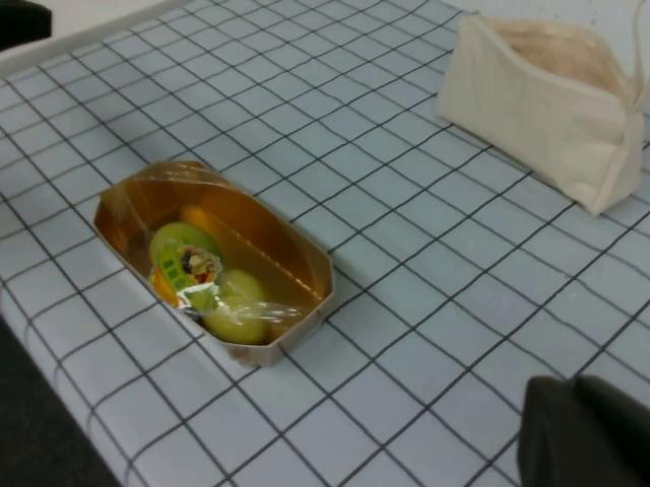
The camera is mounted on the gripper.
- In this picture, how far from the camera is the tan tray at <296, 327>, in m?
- 0.411 m or so.
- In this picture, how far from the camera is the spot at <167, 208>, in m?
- 0.494 m or so.
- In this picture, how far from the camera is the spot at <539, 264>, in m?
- 0.488 m or so.
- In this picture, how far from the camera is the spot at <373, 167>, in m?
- 0.580 m or so.
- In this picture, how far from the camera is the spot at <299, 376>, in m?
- 0.419 m or so.
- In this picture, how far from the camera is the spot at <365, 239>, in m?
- 0.510 m or so.
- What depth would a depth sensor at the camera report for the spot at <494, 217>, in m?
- Maybe 0.526 m.
